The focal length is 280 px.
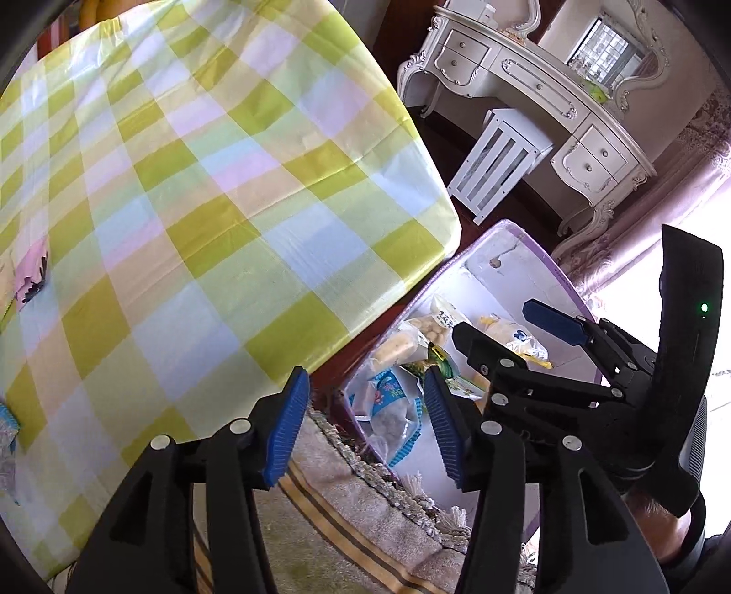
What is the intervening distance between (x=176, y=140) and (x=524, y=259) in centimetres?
44.5

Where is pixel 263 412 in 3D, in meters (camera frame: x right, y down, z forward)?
(-0.035, 0.037, 0.087)

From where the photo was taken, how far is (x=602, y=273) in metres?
0.84

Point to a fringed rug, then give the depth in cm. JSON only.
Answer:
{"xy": [366, 526], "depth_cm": 10.7}

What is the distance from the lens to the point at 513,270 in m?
0.36

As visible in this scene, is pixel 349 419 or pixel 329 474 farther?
pixel 349 419

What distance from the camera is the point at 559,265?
1.11 meters

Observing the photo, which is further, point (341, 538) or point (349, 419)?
point (349, 419)

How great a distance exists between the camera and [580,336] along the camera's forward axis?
0.508 feet

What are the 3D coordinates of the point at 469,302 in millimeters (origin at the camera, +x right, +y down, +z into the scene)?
(151, -2, 393)

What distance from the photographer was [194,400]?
0.435ft

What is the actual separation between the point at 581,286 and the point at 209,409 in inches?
50.74

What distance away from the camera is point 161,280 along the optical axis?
152 mm

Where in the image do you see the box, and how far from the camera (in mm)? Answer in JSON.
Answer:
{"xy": [539, 256], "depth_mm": 323}

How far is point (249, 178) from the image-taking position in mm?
204

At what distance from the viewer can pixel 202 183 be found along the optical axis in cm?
19.0

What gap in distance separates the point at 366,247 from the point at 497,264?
10.13 inches

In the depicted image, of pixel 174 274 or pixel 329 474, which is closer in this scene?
pixel 329 474

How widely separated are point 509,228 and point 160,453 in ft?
1.27
